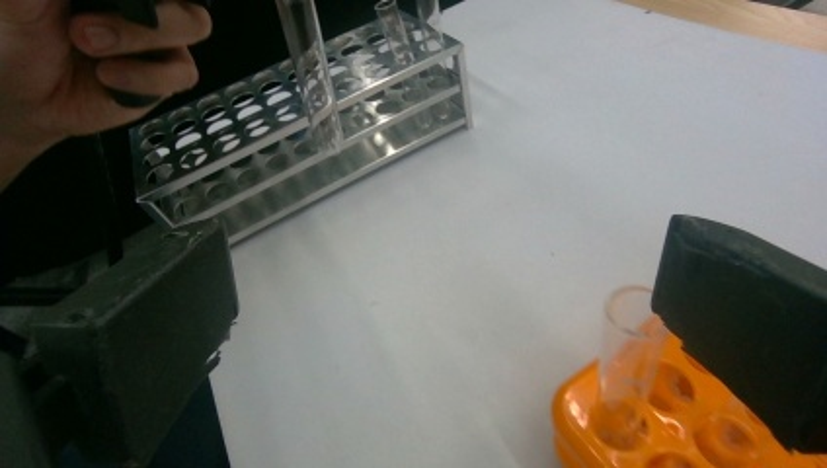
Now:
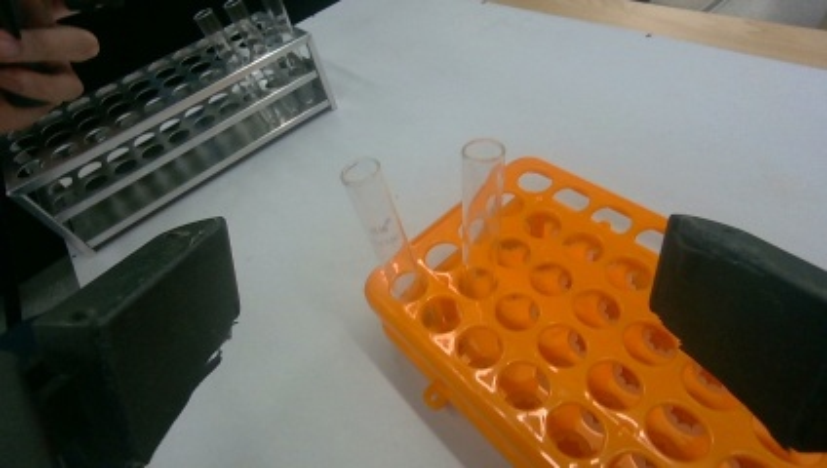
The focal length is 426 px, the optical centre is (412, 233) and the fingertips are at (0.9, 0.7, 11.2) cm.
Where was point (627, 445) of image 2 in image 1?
out of view
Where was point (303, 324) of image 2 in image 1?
[439, 406]
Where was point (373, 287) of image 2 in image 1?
[559, 403]
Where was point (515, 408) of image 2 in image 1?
out of view
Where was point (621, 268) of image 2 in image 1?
out of view
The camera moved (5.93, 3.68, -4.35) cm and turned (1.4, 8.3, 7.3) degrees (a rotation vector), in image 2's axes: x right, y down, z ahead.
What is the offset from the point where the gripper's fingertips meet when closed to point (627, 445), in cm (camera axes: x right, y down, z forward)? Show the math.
Match in image 1: out of view, so can't triangulate
Estimated depth: about 13.7 cm
Right of the camera = (x - centre x) * depth / focal length = (627 - 412) * 13.7 / 426 = 6.9 cm
Down from the camera = (y - centre y) * depth / focal length = (445 - 233) * 13.7 / 426 = 6.8 cm
Offset = (right, down, depth) - fingertips = (6.9, 6.8, 13.7) - (0.9, 0.7, 11.2) = (6.0, 6.1, 2.5) cm
Is that point where the fingertips would close? no
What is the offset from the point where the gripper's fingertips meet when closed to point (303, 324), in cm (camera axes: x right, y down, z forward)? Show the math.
Match in image 1: (439, 406)
Lens distortion: small
Without the rotation = (439, 406) rotated by (-1.4, -8.3, -7.3) degrees = (400, 417)
Shift in x = 400 - 303 = 97 px
Pixels from centre = 400 - 412 = -12 px
Depth = (focal length * move right - pixels from centre * move ahead) / shift = (426 * 5.93 - (-12) * (-4.35)) / 97 = (2526.18 - 52.2) / 97 = 2473.98 / 97 = 25.5 cm
Right of the camera = (x - centre x) * depth / focal length = (303 - 412) * 25.5 / 426 = -6.5 cm
Down from the camera = (y - centre y) * depth / focal length = (324 - 233) * 25.5 / 426 = 5.4 cm
Offset = (right, down, depth) - fingertips = (-6.5, 5.4, 25.5) - (0.9, 0.7, 11.2) = (-7.4, 4.7, 14.3) cm
Is that point where the fingertips would close? no
